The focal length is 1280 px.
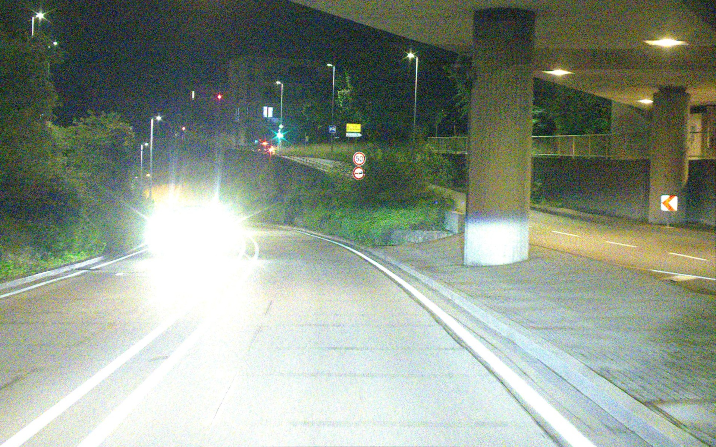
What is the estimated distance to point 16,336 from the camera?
14.6m

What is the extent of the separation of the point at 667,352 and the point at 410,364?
2.41m

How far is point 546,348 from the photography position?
12.4 m

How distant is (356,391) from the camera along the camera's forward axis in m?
10.6

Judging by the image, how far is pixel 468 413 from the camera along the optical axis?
9385 mm

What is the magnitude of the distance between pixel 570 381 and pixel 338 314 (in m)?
6.94

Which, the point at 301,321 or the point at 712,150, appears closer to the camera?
the point at 301,321

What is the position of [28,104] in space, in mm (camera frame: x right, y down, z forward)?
(-6144, -2138, 24025)

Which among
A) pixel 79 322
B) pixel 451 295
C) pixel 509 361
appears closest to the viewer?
pixel 509 361

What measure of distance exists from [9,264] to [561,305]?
13.1m

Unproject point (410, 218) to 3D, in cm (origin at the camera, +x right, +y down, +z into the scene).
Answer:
(180, -1, 4222)

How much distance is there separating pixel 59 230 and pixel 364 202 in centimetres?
2665

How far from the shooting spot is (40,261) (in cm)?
2787

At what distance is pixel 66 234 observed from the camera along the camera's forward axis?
29517mm

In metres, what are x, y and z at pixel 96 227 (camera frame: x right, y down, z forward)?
(-6.45, 0.20, 31.75)

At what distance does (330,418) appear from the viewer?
29.9 ft

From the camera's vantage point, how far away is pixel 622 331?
13861 millimetres

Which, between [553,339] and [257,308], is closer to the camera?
[553,339]

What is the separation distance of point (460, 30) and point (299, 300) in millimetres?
12560

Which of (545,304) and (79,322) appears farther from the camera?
(545,304)

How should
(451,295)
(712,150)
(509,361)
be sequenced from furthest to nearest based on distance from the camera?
(712,150)
(451,295)
(509,361)

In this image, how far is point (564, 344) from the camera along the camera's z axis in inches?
500

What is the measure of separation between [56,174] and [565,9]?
1071 centimetres
